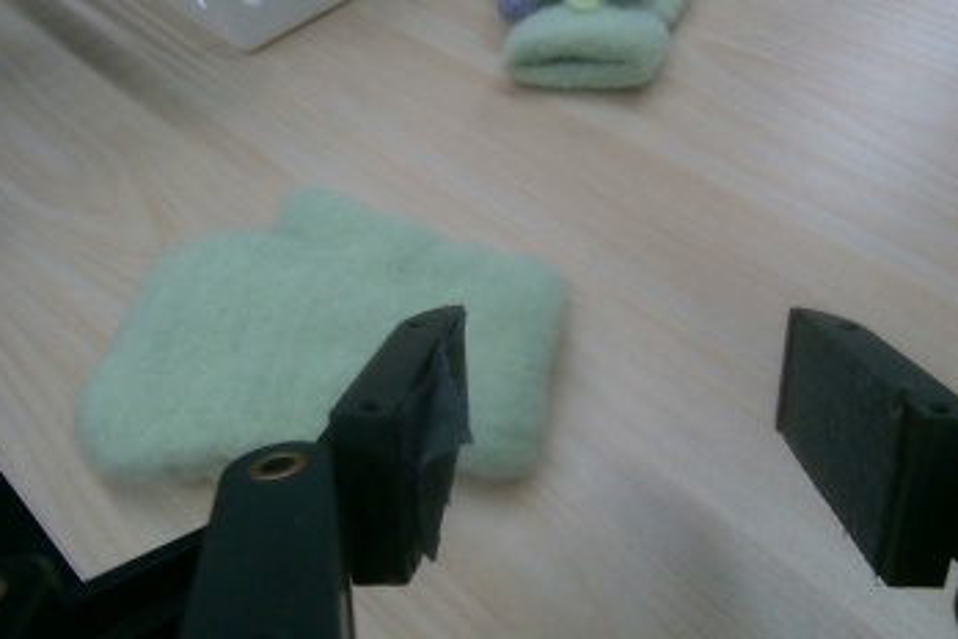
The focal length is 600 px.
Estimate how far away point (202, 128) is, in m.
0.218
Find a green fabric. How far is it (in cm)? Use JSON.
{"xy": [268, 309], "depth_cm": 14.5}
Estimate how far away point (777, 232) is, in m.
0.180
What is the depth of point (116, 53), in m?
0.247
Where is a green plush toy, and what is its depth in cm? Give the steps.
Pixel: (587, 39)
Edges: (510, 33), (667, 33)
Size in pixels = 667 − 510 = 157 px
Physical size ≈ 5.6 cm
Distance from the camera = focal length × physical size ÷ size in pixels = 600 × 5.6 ÷ 157 = 21.4 cm
